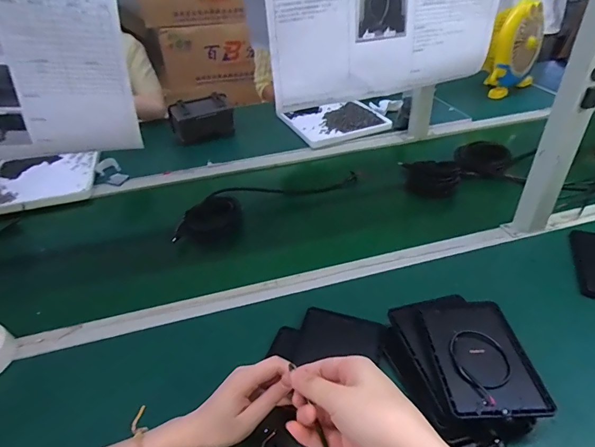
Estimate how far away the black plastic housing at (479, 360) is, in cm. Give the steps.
Edges: (465, 301), (506, 418)
Physical size ≈ 15.7 cm
Apparent size = √((506 − 465)² + (418 − 301)²) = 124 px
Focal length ≈ 400 px
Distance = focal length × physical size / apparent size = 400 × 15.7 / 124 = 50.6 cm
